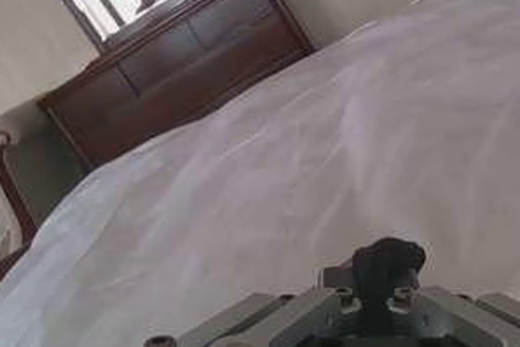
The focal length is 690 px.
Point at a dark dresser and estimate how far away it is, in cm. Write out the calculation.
Location: (231, 34)
Edges: (65, 133), (284, 4)
Apparent span = √((284 − 65)² + (133 − 4)²) = 254 px
True span ≈ 112.2 cm
Depth = focal length × true span / apparent span = 690 × 112.2 / 254 = 304.8 cm
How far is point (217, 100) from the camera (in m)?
3.003
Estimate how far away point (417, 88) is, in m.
0.703
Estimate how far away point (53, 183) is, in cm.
306.9
